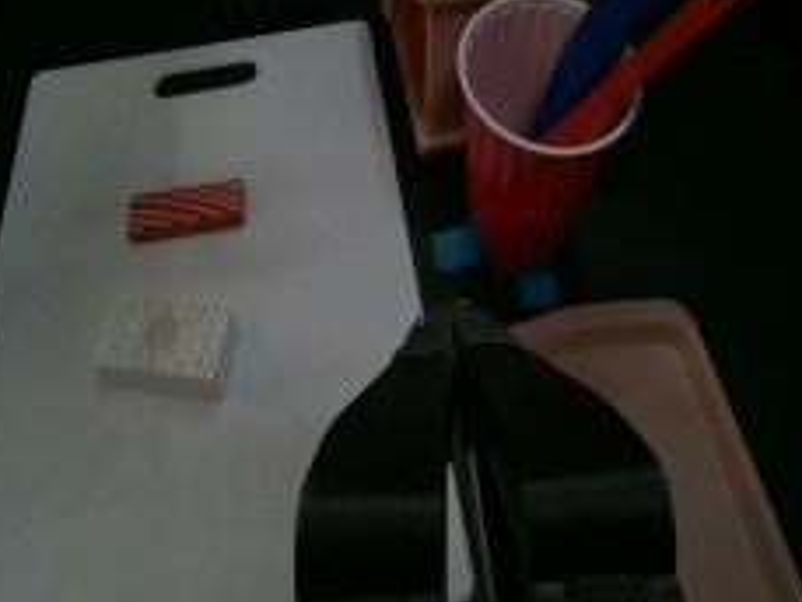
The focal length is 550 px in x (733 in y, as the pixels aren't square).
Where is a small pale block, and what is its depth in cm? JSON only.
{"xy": [148, 344], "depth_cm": 34.4}
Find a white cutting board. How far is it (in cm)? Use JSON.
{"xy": [131, 547], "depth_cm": 29.6}
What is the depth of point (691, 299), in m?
0.37
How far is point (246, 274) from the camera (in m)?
0.38
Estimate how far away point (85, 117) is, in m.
0.45
